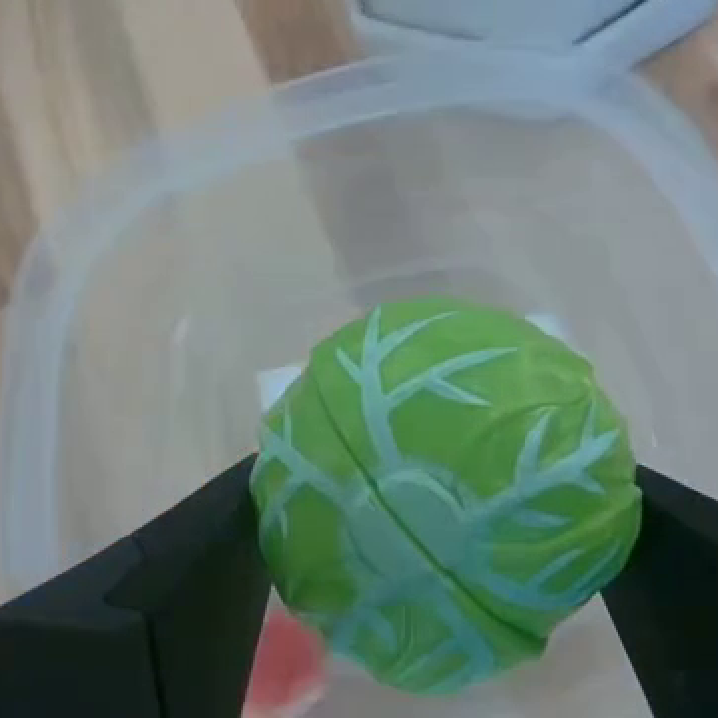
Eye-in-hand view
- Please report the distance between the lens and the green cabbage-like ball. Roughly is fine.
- 7 centimetres
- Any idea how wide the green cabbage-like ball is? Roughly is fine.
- 4 centimetres
